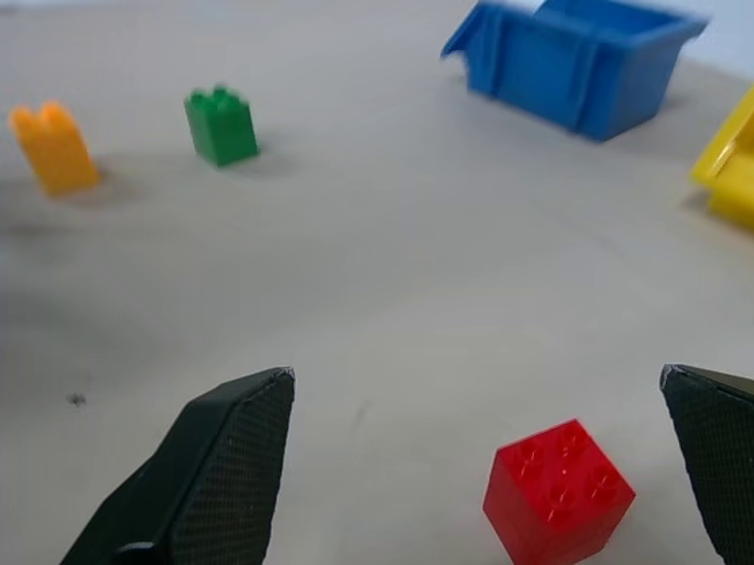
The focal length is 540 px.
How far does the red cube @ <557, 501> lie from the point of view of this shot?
Roughly 150 millimetres from the viewpoint.
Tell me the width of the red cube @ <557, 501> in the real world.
roughly 43 millimetres
